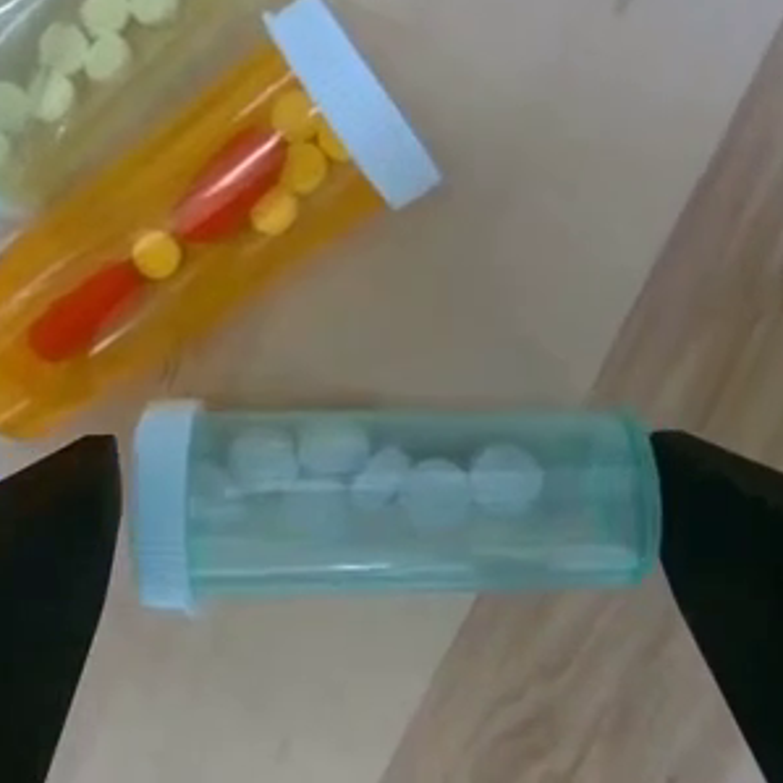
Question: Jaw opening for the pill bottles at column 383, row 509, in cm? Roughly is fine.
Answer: roughly 2 centimetres

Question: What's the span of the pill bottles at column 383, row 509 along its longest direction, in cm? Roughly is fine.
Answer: roughly 6 centimetres

